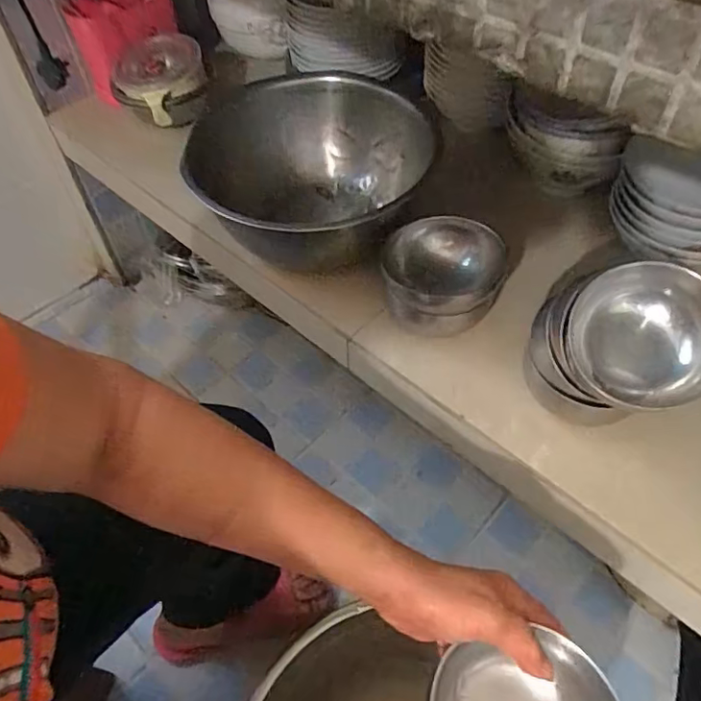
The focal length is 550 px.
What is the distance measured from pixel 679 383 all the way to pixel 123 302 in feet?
3.50

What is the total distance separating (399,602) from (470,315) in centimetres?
28.0

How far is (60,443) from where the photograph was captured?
341 mm

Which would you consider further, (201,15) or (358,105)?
(201,15)

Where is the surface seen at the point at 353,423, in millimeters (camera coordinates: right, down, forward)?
(6, 128, 975)

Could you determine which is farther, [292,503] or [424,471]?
[424,471]

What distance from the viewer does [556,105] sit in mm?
577

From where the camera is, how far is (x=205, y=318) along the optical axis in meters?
1.11

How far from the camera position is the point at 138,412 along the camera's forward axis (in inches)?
13.89

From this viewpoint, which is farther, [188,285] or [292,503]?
[188,285]

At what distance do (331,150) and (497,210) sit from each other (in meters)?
0.23

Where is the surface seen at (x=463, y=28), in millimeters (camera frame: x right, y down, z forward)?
(62, -176, 302)

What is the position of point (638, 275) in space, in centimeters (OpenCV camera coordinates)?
(21.9, -5.7, 42.0)

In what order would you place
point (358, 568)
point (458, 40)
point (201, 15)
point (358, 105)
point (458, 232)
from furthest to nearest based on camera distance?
1. point (201, 15)
2. point (358, 105)
3. point (458, 232)
4. point (358, 568)
5. point (458, 40)

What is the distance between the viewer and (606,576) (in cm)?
78.5

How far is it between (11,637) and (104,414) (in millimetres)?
126

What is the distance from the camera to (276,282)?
64.9 centimetres

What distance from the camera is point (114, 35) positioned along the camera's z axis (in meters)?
0.81

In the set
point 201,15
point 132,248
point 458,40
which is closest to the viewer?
point 458,40

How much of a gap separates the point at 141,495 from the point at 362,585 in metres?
0.15

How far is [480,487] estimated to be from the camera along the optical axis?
0.87 metres

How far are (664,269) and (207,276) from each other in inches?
30.44

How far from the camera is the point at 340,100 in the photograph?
680 millimetres
